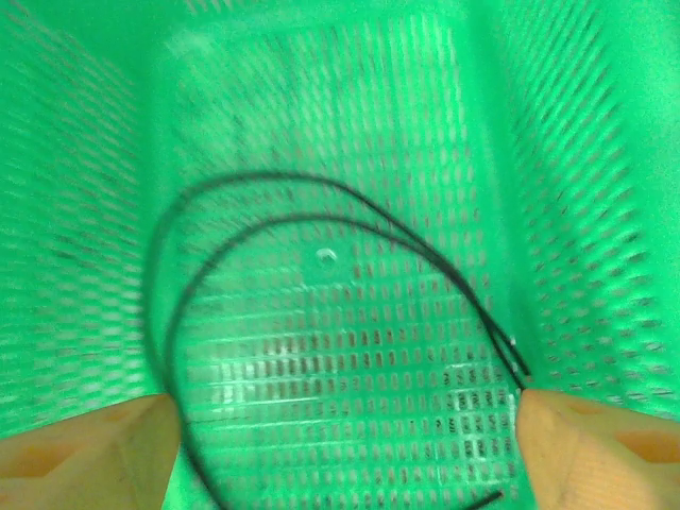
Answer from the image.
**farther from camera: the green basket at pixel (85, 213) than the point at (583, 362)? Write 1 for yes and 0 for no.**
1

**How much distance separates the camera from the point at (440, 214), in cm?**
about 22.1 centimetres

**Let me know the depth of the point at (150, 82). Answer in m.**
about 0.242 metres

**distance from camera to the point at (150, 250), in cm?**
about 23.0 centimetres

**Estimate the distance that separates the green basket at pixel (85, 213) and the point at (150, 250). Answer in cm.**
about 3.9 centimetres

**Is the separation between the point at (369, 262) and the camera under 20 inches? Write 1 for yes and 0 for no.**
1

